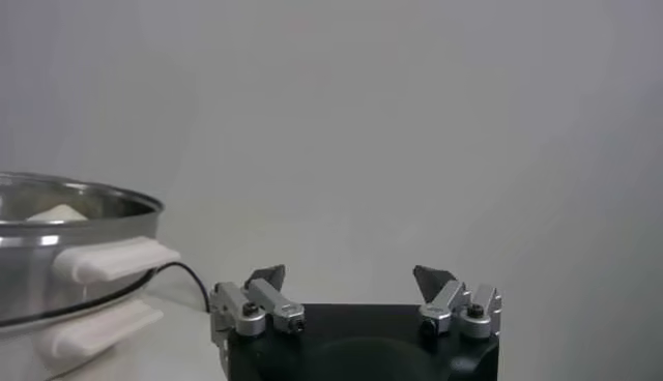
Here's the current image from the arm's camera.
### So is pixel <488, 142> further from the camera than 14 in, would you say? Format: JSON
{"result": true}

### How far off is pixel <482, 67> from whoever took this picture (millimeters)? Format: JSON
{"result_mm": 509}

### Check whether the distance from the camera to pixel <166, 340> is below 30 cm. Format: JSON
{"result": false}

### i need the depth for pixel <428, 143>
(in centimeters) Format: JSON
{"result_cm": 53.3}

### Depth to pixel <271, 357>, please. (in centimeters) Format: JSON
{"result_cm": 12.3}

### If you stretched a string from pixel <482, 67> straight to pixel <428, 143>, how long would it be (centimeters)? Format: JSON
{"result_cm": 13.6}

